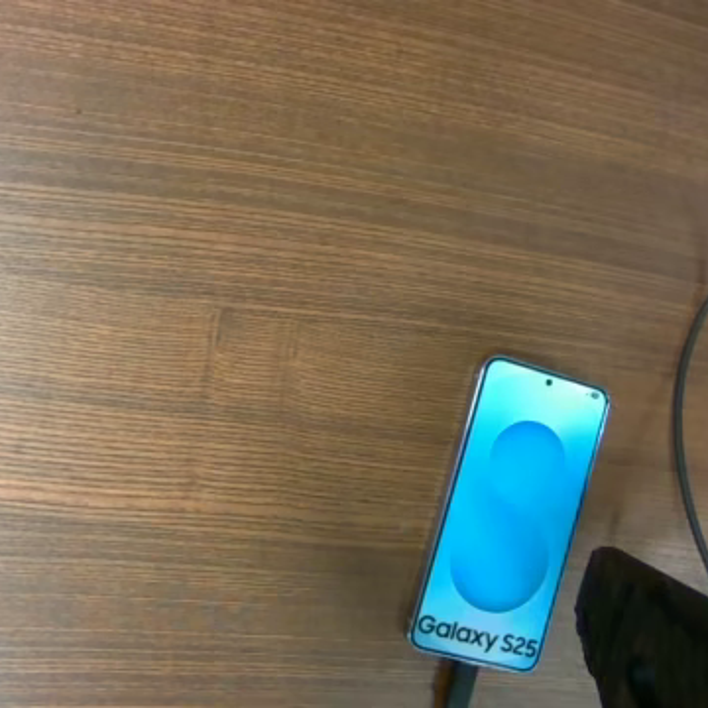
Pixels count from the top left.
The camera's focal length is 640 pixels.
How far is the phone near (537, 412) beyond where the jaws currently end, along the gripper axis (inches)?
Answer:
In the pointing direction, the distance still to close between the jaws and the phone near (537, 412) is 7.8 in.
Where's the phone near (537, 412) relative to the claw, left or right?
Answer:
To reach the phone near (537, 412), the hand has to go right.
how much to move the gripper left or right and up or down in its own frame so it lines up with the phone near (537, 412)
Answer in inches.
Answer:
In the gripper's frame, pointing the fingers straight at the phone near (537, 412) calls for a shift of 5.0 in right and 3.5 in down.
